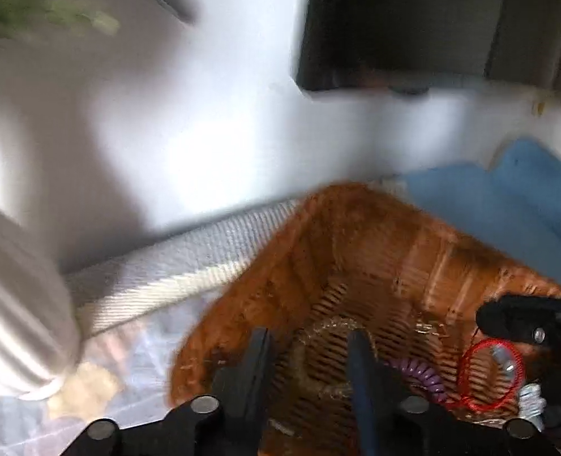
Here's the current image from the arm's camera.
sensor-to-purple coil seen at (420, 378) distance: 173 mm
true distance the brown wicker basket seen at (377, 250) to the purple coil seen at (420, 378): 96 mm
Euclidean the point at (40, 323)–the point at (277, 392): 133 mm
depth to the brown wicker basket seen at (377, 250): 240 mm
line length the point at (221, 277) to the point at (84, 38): 182 mm
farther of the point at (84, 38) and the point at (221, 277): the point at (221, 277)
